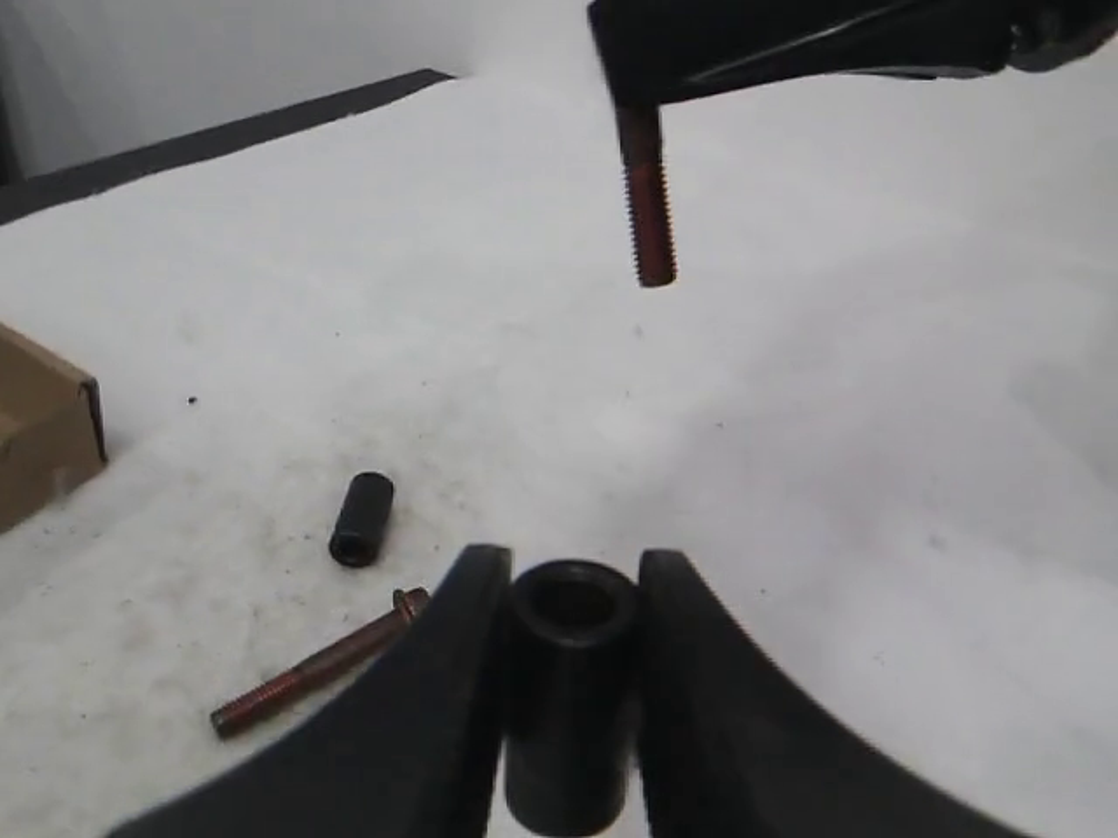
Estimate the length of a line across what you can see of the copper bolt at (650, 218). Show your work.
True size ≈ 3.9 cm
Endpoints: (637, 108), (659, 285)
Apparent size = √((659 - 637)² + (285 - 108)²) = 178 px
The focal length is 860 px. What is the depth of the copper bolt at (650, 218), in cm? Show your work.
Depth = focal length × true size / apparent size = 860 × 3.9 / 178 = 18.8 cm
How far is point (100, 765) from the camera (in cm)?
25.3
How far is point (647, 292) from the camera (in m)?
0.513
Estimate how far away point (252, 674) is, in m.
0.281
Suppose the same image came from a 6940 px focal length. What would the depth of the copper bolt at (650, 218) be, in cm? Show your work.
Depth = focal length × true size / apparent size = 6940 × 3.9 / 178 = 152.1 cm
